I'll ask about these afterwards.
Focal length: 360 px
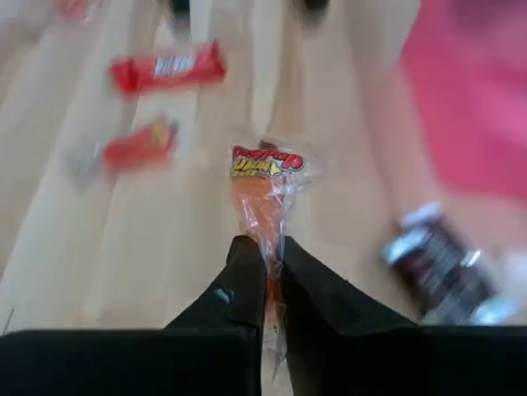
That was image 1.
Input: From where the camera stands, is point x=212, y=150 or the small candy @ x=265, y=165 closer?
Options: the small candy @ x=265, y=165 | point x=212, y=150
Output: the small candy @ x=265, y=165
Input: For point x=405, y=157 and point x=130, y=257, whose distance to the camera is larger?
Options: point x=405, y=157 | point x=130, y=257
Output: point x=405, y=157
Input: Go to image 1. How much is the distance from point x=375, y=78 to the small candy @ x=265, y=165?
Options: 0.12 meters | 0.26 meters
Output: 0.26 meters
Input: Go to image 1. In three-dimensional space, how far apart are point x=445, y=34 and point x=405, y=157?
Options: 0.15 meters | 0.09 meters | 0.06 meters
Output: 0.15 meters
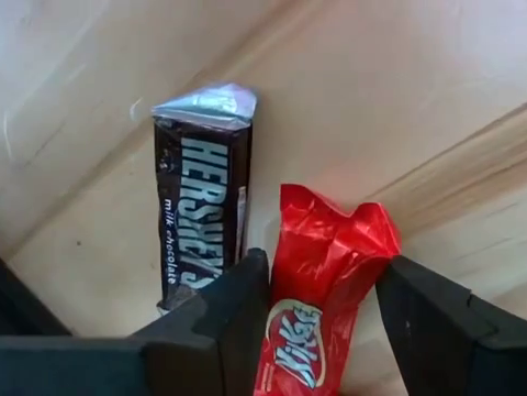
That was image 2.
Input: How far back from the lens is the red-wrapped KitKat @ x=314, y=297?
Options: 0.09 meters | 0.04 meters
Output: 0.09 meters
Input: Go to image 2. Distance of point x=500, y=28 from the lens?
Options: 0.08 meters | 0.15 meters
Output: 0.08 meters
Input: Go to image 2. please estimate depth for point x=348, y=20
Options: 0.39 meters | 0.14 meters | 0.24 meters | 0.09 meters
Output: 0.09 meters
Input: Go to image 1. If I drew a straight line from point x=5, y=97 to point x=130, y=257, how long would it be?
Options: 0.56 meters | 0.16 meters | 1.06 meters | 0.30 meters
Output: 0.16 meters
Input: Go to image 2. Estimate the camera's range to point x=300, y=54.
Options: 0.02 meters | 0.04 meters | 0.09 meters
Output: 0.09 meters
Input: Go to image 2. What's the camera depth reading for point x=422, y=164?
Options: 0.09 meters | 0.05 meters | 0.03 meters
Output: 0.09 meters
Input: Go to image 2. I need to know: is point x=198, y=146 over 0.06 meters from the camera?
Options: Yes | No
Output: Yes
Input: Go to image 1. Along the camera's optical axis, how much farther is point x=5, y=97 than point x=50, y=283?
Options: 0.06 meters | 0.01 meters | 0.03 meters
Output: 0.06 meters
